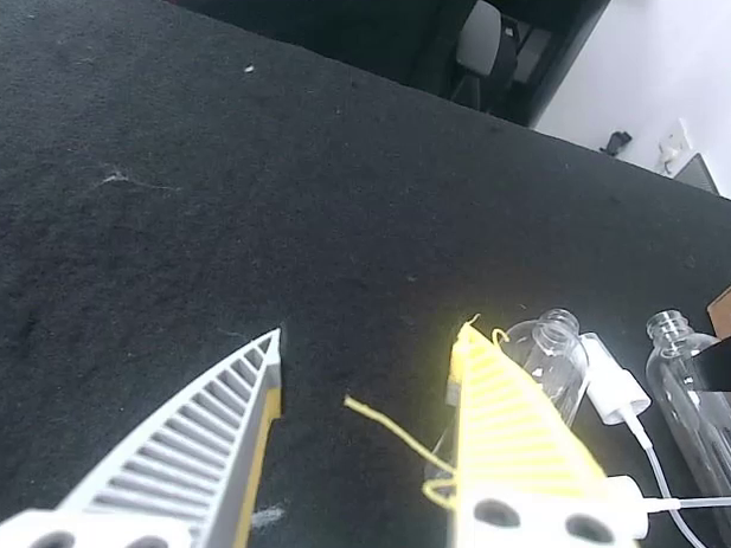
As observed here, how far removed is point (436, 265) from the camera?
0.327m

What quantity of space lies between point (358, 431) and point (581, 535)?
0.548ft

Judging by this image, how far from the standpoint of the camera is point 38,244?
264mm

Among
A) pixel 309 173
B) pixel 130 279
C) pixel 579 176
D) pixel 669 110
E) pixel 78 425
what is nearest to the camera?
pixel 78 425

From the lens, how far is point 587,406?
0.922ft

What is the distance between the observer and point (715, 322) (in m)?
0.354

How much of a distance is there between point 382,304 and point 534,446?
200 millimetres

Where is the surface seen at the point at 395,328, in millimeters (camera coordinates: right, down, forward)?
(16, 29, 284)

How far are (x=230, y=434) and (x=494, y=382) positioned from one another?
0.054 metres

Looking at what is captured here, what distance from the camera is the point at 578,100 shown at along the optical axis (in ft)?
5.824

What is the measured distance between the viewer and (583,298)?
0.339 m

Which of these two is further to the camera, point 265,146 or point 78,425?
point 265,146

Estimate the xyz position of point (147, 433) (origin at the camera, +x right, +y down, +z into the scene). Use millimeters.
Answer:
(-38, 28, 93)

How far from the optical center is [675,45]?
1.513 metres

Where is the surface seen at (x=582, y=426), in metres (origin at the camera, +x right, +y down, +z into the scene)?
(0.106, 0.075, 0.271)

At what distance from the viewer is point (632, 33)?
159.6 centimetres

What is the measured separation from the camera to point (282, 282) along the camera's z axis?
0.940 feet

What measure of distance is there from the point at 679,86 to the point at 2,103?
1675 mm

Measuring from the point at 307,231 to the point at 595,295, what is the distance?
18.4cm

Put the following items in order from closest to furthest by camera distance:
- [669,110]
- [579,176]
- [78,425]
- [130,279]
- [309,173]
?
[78,425] < [130,279] < [309,173] < [579,176] < [669,110]

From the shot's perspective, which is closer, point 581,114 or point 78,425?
point 78,425

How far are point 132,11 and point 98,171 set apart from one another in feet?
0.723
